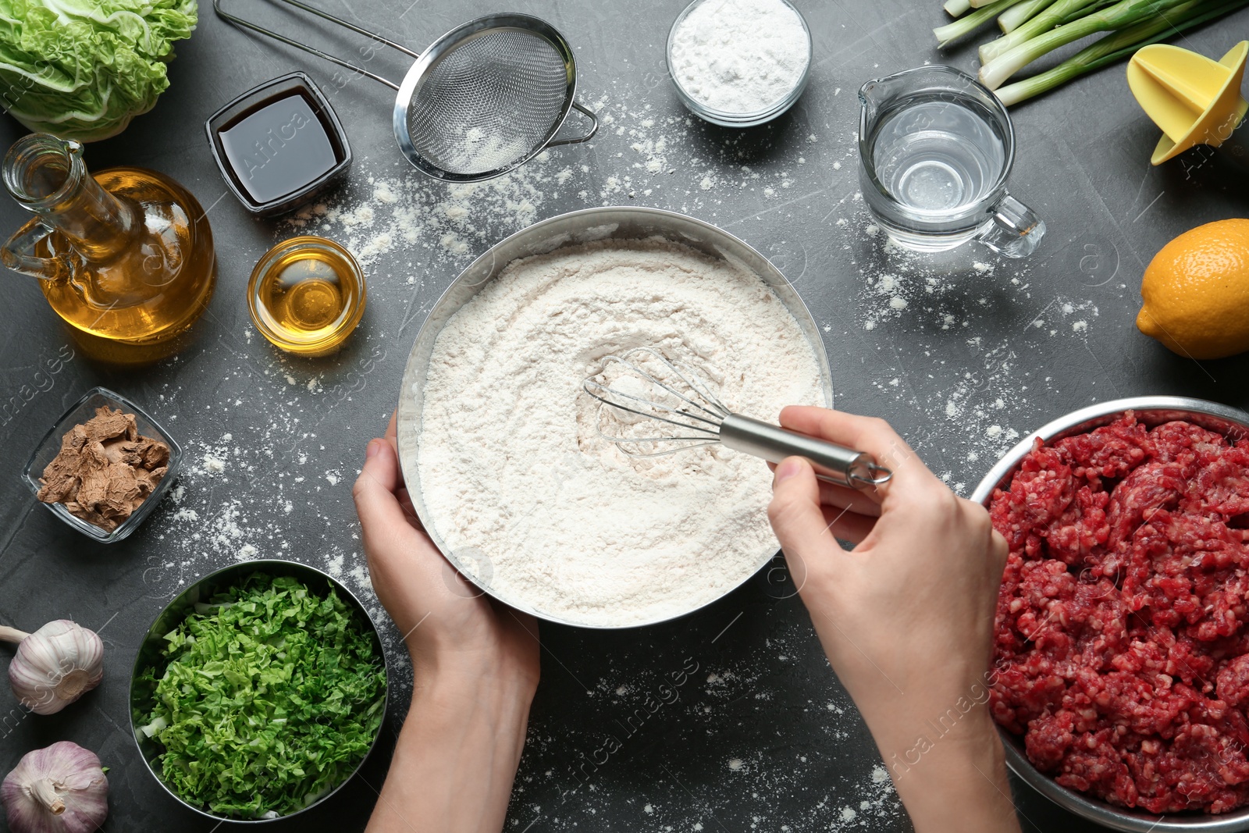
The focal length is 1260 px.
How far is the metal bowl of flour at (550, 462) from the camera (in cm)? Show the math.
Endpoints: (399, 400), (832, 400)
Physical size ≈ 21.0 cm
Size in the image = 832 - 399 = 433 px
Distance from the camera = focal length × physical size / size in the image = 1260 × 21.0 / 433 = 61.1 cm
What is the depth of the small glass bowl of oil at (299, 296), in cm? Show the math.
Endpoints: (306, 235), (306, 355)
Physical size ≈ 6.3 cm
Size in the image = 355 - 235 = 120 px
Distance from the camera = focal length × physical size / size in the image = 1260 × 6.3 / 120 = 66.2 cm
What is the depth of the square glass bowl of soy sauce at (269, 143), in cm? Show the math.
Endpoints: (222, 177), (336, 114)
Physical size ≈ 6.9 cm
Size in the image = √((336 - 222)² + (177 - 114)²) = 130 px
Distance from the camera = focal length × physical size / size in the image = 1260 × 6.9 / 130 = 66.9 cm
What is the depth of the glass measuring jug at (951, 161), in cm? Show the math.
Endpoints: (939, 64), (939, 251)
Physical size ≈ 9.6 cm
Size in the image = 251 - 64 = 187 px
Distance from the camera = focal length × physical size / size in the image = 1260 × 9.6 / 187 = 64.7 cm
